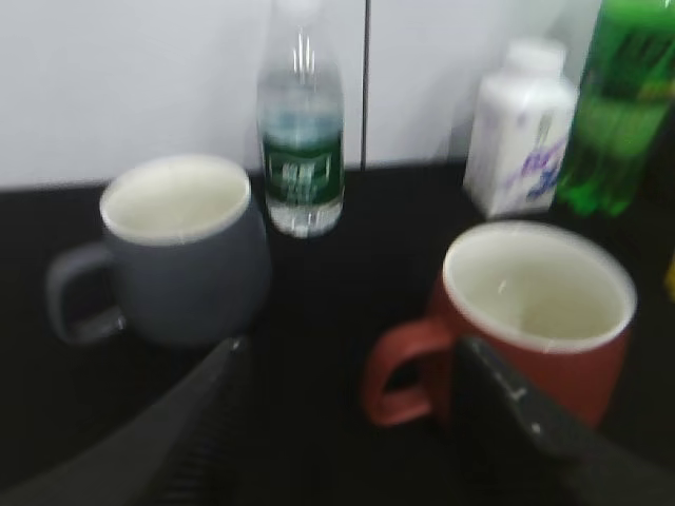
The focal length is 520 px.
> Where in the image can you see a red cup? If something is missing from the image, reply n/a.
<539, 311>
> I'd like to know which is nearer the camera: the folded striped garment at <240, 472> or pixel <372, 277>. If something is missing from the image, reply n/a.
n/a
